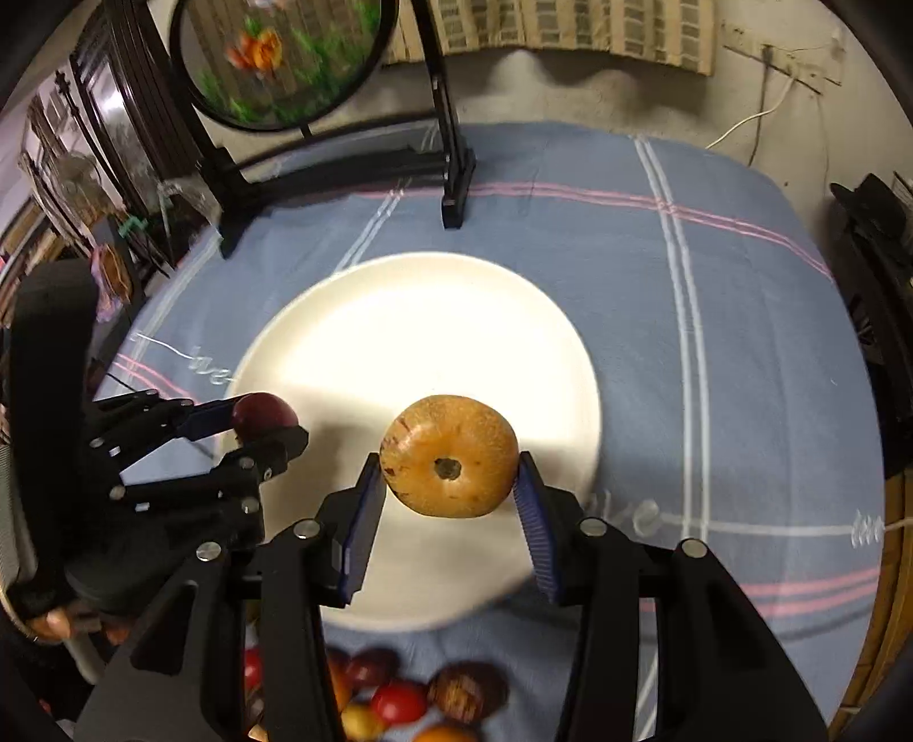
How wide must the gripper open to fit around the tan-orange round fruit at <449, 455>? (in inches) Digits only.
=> 2
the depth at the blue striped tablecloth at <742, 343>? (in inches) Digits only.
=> 8
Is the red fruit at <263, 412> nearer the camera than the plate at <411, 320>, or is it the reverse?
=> red fruit
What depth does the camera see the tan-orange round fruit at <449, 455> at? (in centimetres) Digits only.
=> 10
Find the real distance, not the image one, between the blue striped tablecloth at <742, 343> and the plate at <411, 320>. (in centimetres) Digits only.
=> 26
